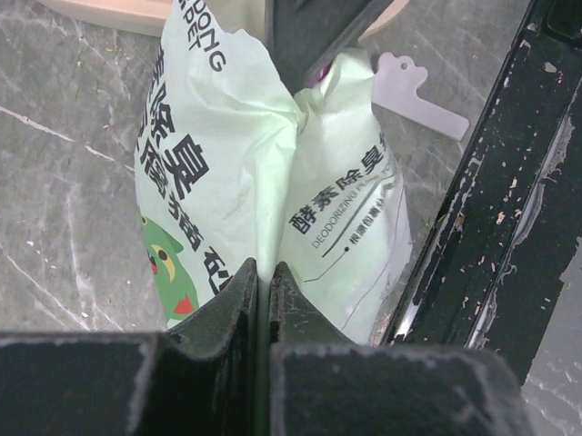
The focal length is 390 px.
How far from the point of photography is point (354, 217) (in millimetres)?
185

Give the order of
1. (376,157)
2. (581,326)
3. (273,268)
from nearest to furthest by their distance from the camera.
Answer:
(273,268) → (376,157) → (581,326)

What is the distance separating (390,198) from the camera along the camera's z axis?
0.624 ft

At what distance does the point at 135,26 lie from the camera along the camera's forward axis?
319mm

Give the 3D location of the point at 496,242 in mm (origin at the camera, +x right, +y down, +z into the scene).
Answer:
(181, 21, 348)

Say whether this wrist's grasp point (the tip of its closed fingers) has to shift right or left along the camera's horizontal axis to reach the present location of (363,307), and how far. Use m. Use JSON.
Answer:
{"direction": "right", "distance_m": 0.047}

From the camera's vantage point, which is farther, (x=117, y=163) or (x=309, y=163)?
(x=117, y=163)

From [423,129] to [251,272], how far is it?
0.942 ft

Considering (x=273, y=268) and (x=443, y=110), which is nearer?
(x=273, y=268)

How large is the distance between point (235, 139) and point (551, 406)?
1.186ft

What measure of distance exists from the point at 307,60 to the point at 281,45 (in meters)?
0.012

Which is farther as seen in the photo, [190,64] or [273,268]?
[190,64]

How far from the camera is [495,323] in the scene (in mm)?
340

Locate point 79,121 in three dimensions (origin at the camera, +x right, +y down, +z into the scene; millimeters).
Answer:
(-197, -90, 361)

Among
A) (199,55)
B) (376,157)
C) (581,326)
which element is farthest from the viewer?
(581,326)

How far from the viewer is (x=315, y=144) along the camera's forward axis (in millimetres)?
160

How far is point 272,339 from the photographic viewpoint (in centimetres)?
7.6

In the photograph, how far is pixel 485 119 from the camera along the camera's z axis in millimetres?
359

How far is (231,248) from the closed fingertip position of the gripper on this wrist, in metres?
0.020

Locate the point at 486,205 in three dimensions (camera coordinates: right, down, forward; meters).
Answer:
(0.174, -0.011, 0.352)

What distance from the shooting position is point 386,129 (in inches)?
14.10

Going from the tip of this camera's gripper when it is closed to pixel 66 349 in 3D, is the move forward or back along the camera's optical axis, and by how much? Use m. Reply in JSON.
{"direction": "back", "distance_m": 0.116}

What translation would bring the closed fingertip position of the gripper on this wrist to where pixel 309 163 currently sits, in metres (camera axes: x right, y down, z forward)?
(0.016, -0.041, 0.012)

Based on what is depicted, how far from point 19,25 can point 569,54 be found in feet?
1.698

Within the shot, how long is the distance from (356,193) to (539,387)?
288 millimetres

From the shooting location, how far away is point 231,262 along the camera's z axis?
0.161 meters

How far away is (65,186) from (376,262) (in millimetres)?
299
